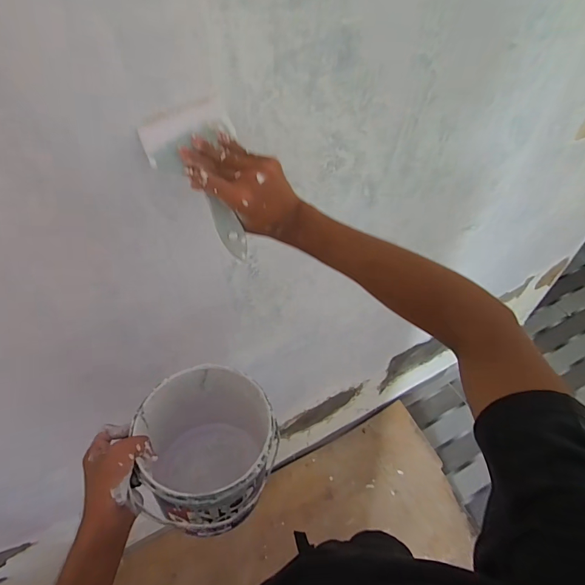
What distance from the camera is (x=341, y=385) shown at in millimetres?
1318

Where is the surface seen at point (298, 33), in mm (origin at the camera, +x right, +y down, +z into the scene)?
(7, -301, 428)

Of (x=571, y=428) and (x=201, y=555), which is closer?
(x=571, y=428)

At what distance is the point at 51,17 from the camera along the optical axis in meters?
0.33

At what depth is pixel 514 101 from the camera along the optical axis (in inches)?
27.63

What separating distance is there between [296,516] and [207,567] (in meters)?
0.38

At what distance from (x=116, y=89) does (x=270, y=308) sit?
1.600 ft

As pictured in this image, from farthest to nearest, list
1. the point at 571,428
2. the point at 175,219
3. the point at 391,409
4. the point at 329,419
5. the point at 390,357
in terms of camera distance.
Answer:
the point at 391,409 > the point at 329,419 > the point at 390,357 > the point at 175,219 > the point at 571,428

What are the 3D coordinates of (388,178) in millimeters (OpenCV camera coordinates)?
(174, -207, 669)

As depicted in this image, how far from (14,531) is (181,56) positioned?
120.3 cm

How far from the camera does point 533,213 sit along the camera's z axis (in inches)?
42.92

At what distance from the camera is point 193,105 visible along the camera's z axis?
42.0cm

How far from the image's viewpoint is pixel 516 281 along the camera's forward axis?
144.0 cm

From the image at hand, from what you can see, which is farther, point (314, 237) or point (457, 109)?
point (457, 109)

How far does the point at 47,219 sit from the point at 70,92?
15.5 cm

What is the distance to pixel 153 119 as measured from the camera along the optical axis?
1.351 feet

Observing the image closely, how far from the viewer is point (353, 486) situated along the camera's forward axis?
4.878 ft

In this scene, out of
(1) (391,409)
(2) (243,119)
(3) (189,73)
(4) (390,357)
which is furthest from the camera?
(1) (391,409)

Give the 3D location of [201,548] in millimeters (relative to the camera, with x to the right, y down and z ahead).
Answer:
(-357, 1006, 1451)

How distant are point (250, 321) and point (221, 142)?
1.380ft

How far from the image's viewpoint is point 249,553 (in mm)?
1430

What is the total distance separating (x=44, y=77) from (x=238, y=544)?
1.62 meters

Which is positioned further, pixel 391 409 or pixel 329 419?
pixel 391 409
